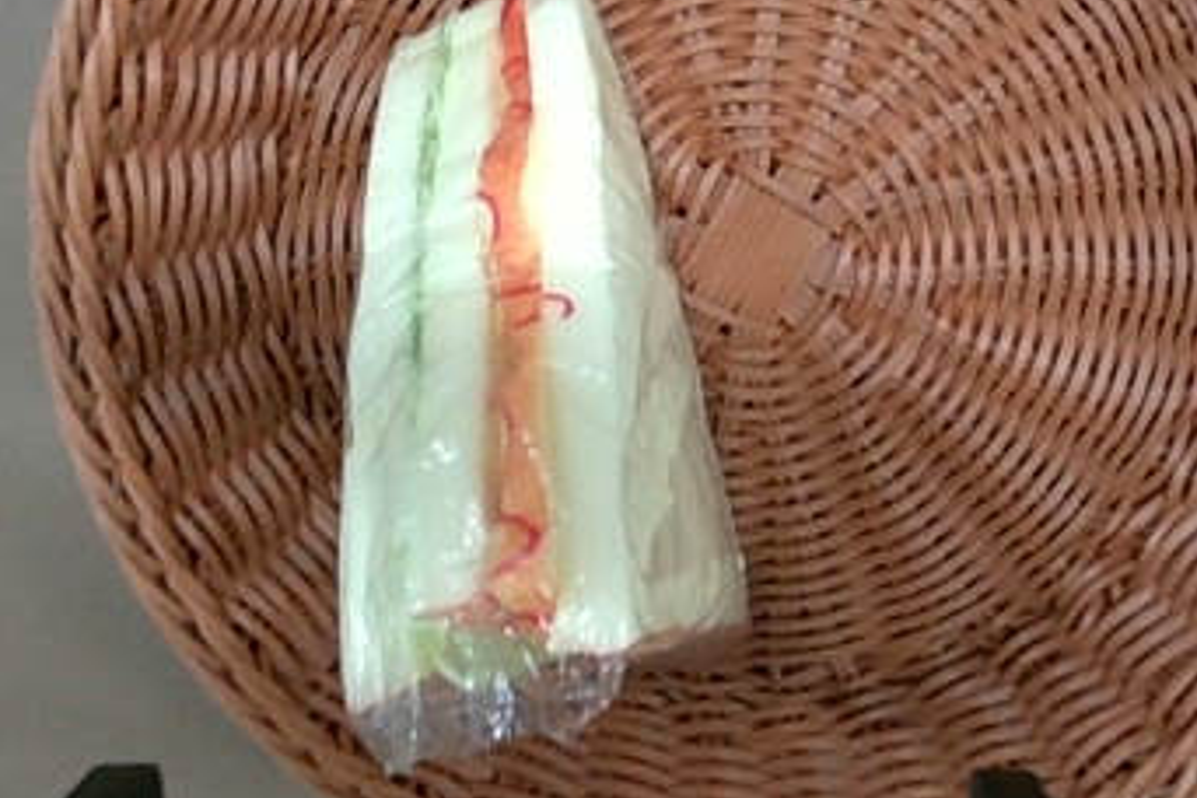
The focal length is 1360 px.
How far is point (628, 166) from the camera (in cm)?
25.7
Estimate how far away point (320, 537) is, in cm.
31.5
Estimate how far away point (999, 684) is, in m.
0.316
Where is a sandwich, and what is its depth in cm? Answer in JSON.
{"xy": [512, 390], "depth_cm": 22.5}
